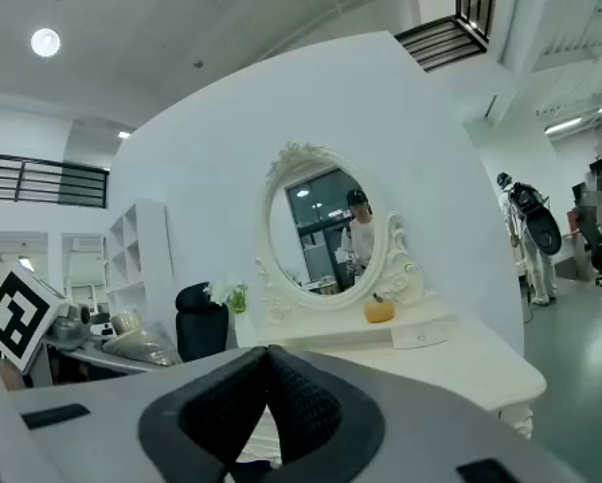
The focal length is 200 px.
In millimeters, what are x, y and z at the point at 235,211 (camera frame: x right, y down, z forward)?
(-366, -170, 1098)

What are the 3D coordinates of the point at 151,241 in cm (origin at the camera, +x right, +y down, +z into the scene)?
(-111.5, -0.4, 127.1)

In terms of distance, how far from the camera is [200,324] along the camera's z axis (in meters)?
1.031

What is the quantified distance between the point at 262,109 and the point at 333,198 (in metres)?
0.698

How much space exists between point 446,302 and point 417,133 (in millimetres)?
613

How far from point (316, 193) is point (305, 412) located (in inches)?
33.16

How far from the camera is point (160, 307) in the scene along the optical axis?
1.171 metres

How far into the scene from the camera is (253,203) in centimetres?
104.0

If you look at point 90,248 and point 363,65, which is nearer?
point 363,65

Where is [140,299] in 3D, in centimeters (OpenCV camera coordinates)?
(-118.5, 43.5, 119.8)

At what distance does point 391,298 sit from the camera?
678 mm

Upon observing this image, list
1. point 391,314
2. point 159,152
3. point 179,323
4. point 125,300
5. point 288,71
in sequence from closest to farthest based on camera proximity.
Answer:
point 391,314
point 288,71
point 179,323
point 125,300
point 159,152

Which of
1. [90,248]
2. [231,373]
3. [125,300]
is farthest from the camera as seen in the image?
[90,248]

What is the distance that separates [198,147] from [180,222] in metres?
0.583

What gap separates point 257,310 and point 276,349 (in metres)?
0.968

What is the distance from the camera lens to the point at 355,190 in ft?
2.581

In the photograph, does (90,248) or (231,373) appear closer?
(231,373)

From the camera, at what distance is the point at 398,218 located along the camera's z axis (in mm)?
681

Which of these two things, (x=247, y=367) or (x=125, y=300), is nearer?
(x=247, y=367)

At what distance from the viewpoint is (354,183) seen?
78.7 centimetres

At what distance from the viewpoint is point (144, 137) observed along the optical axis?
186.6cm

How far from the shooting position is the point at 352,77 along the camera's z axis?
0.797 metres

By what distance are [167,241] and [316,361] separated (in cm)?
168.6
